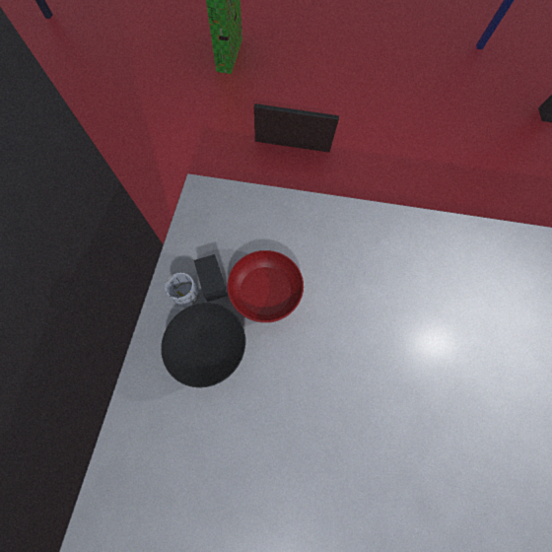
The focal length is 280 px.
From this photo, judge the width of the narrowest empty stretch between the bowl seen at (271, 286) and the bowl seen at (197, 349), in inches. 0.3
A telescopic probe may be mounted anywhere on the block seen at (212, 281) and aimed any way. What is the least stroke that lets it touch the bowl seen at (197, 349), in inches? 0.6
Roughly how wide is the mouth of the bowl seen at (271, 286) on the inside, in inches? 6.3
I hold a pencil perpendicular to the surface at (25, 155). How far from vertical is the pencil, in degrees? 90
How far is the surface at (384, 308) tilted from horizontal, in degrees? 0
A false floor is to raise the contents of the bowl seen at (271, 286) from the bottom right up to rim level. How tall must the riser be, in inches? 1.6
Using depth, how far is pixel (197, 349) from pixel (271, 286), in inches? 8.4
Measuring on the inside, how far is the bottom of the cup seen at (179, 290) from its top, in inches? 2.3
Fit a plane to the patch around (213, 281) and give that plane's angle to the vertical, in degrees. 90
